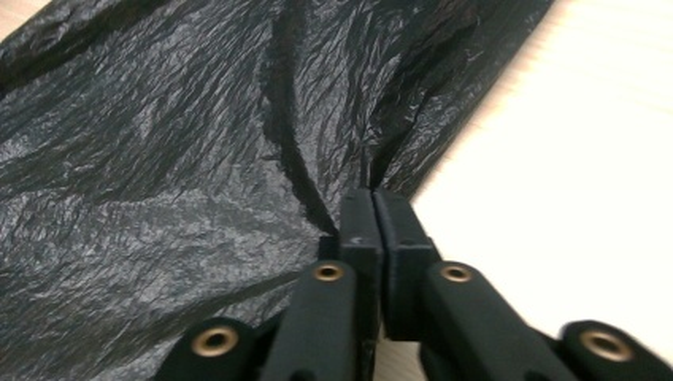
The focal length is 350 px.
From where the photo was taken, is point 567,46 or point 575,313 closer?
point 575,313

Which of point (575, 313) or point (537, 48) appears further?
point (537, 48)

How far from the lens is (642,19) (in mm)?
164

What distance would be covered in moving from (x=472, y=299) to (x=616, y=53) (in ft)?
0.545

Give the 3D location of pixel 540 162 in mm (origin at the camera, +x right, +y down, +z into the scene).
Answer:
(85, -11, 142)

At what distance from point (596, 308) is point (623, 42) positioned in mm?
124

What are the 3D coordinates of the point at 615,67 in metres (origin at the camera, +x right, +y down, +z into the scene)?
(0.127, -0.056, 0.156)

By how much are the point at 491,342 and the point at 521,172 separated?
0.108 meters

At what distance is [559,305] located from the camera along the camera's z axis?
123 millimetres

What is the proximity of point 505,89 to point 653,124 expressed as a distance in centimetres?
5.8

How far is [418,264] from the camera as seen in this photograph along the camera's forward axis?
76 millimetres

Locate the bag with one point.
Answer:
(159, 159)

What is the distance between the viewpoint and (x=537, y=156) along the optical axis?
0.143m

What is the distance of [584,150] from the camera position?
0.141m

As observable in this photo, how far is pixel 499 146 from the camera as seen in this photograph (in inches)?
5.83

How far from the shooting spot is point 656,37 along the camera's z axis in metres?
0.158

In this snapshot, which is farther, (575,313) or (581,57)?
(581,57)

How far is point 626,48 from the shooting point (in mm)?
160
